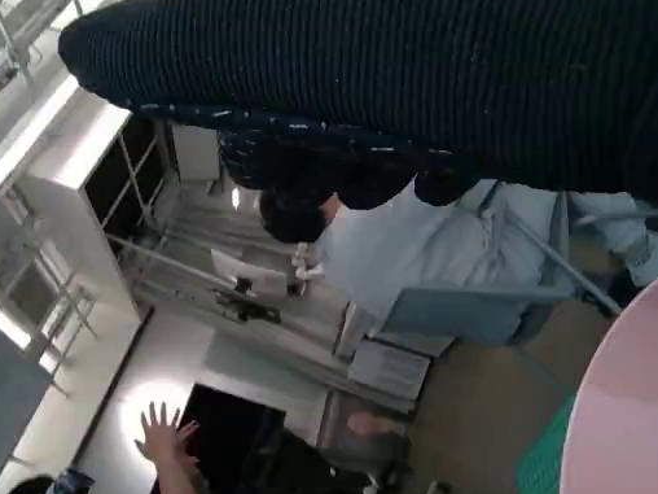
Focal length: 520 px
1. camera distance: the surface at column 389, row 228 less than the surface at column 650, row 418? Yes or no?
no
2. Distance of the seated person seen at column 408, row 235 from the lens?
Seen from the camera, the seated person seen at column 408, row 235 lies at a depth of 4.4 ft.
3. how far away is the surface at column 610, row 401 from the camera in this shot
In this image, the depth of the surface at column 610, row 401 is roughly 1.0 ft.
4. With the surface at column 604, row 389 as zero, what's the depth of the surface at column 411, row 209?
Taking the surface at column 604, row 389 as the reference, the surface at column 411, row 209 is farther away by 3.4 ft.
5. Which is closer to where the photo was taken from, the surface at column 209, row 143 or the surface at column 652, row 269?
Of the two, the surface at column 209, row 143 and the surface at column 652, row 269, the one nearest the camera is the surface at column 652, row 269.
